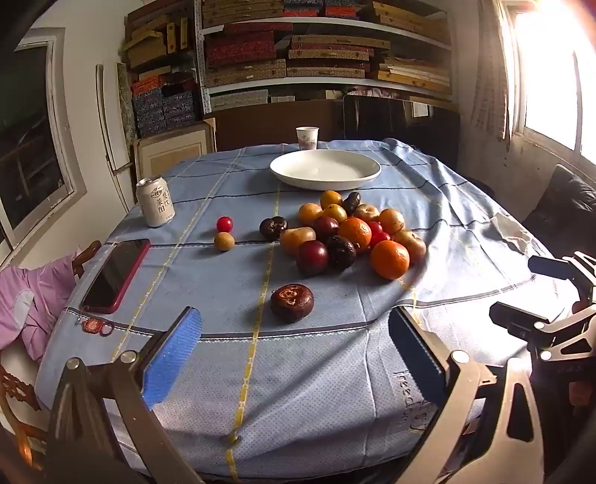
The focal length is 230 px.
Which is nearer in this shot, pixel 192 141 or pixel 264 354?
pixel 264 354

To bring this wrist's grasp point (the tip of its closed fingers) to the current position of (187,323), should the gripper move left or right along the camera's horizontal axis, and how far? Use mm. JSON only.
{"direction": "left", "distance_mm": 49}

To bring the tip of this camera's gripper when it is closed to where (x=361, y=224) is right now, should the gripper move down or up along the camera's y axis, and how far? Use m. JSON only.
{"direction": "up", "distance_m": 0.061}

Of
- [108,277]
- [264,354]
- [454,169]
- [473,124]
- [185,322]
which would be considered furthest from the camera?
[454,169]

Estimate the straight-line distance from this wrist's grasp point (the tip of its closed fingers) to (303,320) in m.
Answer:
0.083

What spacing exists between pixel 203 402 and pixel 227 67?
1648 millimetres

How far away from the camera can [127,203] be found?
4.437 feet

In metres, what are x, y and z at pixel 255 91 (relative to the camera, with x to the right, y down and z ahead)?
(-0.267, -1.046, 1.284)

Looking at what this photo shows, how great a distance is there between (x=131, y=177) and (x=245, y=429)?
184.7 cm

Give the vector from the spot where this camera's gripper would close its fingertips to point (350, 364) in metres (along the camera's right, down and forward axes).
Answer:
(0.043, 0.056, 0.023)

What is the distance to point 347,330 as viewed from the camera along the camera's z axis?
0.190 meters

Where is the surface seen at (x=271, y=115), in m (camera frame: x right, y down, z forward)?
(-0.153, -0.860, 1.348)

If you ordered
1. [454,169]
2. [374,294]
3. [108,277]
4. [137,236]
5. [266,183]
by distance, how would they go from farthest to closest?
[454,169] → [266,183] → [137,236] → [108,277] → [374,294]

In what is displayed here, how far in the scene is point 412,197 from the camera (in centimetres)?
43.1

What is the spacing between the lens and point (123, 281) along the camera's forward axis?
0.260 meters

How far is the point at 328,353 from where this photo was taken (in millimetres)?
170

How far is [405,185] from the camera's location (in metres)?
0.483

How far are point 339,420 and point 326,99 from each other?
64.63 inches

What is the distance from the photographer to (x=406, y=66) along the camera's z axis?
43.64 inches

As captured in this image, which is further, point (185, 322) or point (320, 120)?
point (320, 120)

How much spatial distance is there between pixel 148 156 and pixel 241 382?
1.703 meters

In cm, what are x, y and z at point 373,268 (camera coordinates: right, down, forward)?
(9.5, 2.9, 26.5)

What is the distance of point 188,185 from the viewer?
1.787ft

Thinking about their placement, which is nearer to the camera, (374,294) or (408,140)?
(374,294)

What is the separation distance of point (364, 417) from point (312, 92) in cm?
171.8

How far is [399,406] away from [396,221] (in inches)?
9.58

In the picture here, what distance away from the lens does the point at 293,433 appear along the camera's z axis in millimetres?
112
